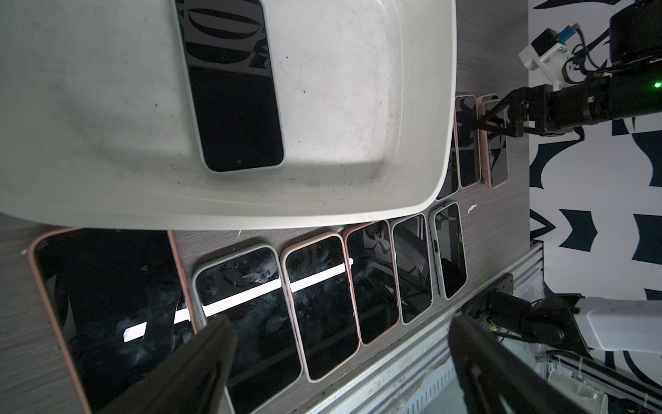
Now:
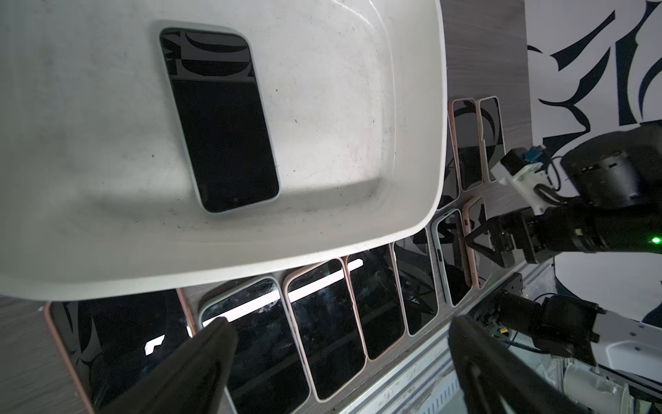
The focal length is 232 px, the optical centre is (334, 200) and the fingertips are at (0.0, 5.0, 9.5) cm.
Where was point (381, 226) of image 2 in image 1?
[385, 203]
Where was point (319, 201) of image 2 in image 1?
[322, 176]
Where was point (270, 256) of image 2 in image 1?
[273, 214]
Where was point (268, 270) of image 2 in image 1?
[271, 230]
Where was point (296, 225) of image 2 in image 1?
[298, 195]
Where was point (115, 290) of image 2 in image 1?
[112, 223]
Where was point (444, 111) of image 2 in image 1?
[452, 95]
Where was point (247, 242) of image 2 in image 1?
[249, 204]
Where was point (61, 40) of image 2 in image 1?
out of view
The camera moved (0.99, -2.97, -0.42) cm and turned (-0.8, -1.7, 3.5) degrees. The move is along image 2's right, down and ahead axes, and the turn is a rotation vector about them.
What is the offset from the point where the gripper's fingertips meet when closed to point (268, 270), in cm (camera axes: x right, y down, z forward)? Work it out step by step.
In image 1: (271, 230)
Lens distortion: small
Corrected for the turn = (271, 230) rotated by (0.8, 1.7, -3.5) degrees = (280, 230)
Parallax in y = 230 − 270 = -40 px
Pixels from centre = 230 − 200 = 30 px
Depth = (focal length × move down − pixels from centre × move ahead) ÷ parallax = (232 × (-2.97) − 30 × (-0.42)) ÷ (-40) = (-689.04 − (-12.6)) ÷ (-40) = -676.44 ÷ (-40) = 16.9 cm
Right of the camera ≈ -4.8 cm
Down from the camera ≈ 4.8 cm
From the fingertips = (right, down, depth) − fingertips = (-4.8, 4.8, 16.9) − (0.0, 5.0, 9.5) = (-4.8, -0.2, 7.4) cm
If I closed now, would that point be between the fingertips? no
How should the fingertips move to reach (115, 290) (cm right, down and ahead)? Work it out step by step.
In image 1: (112, 223)
Lens distortion: small
Corrected for the turn = (112, 223) rotated by (0.8, 1.7, -3.5) degrees = (127, 232)
Parallax in y = 232 − 290 = -58 px
Pixels from centre = 232 − 200 = 32 px
Depth = (focal length × move down − pixels from centre × move ahead) ÷ parallax = (232 × (-2.97) − 32 × (-0.42)) ÷ (-58) = (-689.04 − (-13.44)) ÷ (-58) = -675.6 ÷ (-58) = 11.6 cm
Right of the camera ≈ -11.0 cm
Down from the camera ≈ 4.3 cm
From the fingertips = (right, down, depth) − fingertips = (-11.0, 4.3, 11.6) − (0.0, 5.0, 9.5) = (-11.0, -0.7, 2.1) cm
If I closed now, would that point be between the fingertips? no
